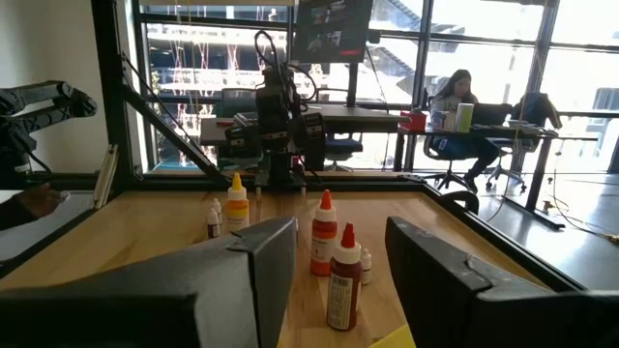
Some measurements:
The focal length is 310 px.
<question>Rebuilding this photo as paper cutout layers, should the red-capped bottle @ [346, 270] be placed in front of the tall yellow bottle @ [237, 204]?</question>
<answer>Yes.</answer>
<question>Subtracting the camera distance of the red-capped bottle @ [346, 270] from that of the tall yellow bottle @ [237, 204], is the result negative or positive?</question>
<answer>Positive.</answer>
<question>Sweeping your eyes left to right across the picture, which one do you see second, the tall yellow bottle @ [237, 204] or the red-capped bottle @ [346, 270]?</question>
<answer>The red-capped bottle.</answer>
